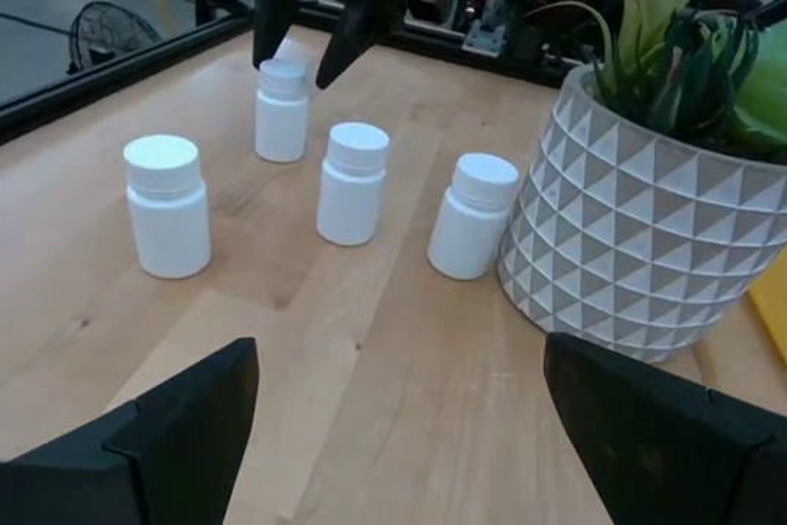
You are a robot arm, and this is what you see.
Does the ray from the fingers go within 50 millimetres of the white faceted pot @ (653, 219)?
No

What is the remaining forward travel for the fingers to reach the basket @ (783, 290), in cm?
~18.0 centimetres

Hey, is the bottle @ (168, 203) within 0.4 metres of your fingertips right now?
Yes

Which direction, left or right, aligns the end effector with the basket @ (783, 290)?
Right

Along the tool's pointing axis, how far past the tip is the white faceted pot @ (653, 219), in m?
~0.109 metres

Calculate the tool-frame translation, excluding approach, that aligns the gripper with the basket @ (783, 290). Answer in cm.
26.4 centimetres right; 6.1 centimetres down

